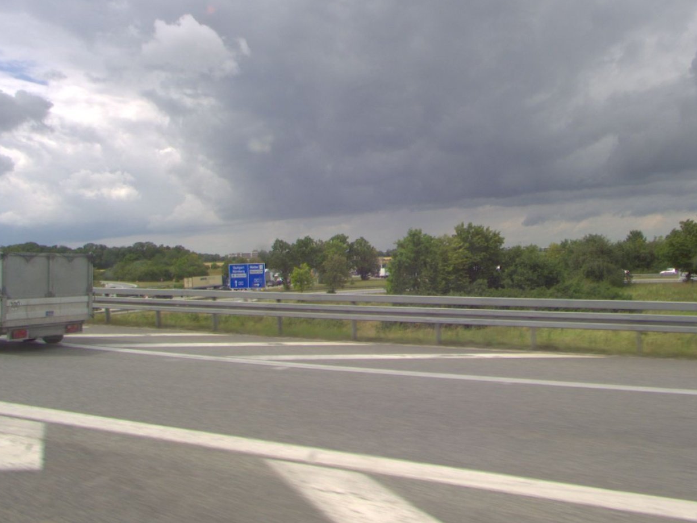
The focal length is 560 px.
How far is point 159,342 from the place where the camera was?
11.8 m

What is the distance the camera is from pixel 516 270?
6524cm

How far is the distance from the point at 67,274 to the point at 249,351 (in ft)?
11.9

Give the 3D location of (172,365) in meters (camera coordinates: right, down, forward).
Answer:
(-2.70, 1.56, 8.95)

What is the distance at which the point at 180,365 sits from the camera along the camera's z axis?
29.4ft

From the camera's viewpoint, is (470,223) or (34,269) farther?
(470,223)

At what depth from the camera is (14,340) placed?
1226cm

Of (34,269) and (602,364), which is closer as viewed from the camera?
(602,364)

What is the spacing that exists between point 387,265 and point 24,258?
56.0m

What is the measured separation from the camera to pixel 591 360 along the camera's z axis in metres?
9.28

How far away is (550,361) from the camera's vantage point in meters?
9.18

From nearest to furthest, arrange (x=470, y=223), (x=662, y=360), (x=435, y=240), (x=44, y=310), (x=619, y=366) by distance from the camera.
(x=619, y=366) < (x=662, y=360) < (x=44, y=310) < (x=435, y=240) < (x=470, y=223)

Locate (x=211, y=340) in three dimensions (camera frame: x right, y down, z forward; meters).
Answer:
(-2.91, 1.62, 12.27)

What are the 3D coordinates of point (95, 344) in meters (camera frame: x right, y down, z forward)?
(-4.95, 1.57, 11.48)

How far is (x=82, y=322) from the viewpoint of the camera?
11022mm

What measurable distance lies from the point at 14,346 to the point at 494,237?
196ft

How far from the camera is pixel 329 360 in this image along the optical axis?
9.36 m

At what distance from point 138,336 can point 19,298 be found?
3100 mm

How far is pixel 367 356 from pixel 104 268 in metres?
5.57

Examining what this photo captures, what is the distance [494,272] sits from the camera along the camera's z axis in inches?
2496

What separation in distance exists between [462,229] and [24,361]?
5790 cm

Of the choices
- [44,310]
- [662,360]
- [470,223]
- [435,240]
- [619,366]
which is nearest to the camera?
[619,366]
